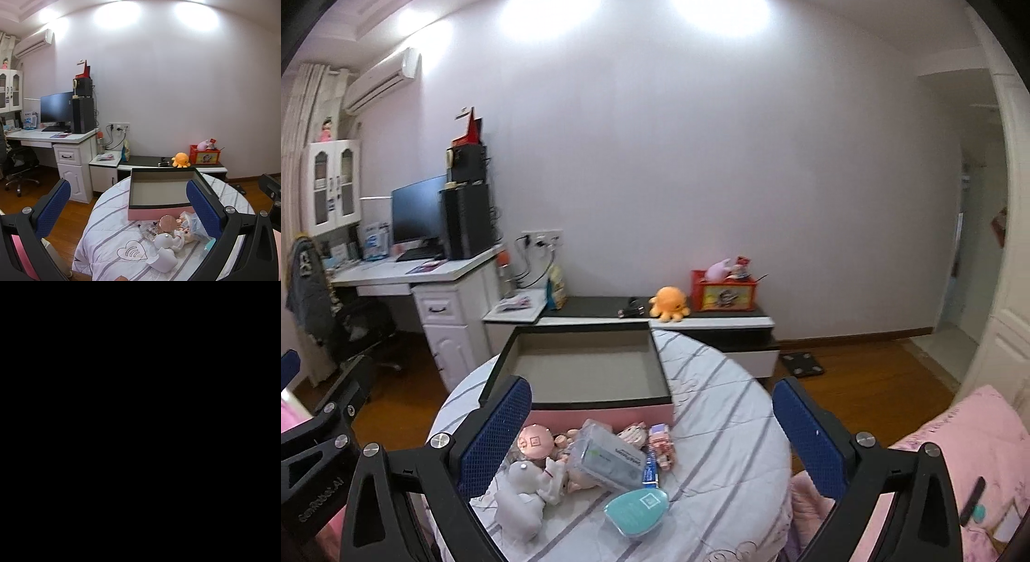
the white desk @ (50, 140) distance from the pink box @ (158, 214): 1.23 m
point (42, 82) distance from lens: 1.55 m
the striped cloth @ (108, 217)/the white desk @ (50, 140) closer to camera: the striped cloth
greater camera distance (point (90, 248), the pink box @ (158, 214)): the pink box @ (158, 214)
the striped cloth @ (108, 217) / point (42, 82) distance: 2.09 m
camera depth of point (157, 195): 0.48 m
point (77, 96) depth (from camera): 1.25 m
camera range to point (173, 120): 1.57 m
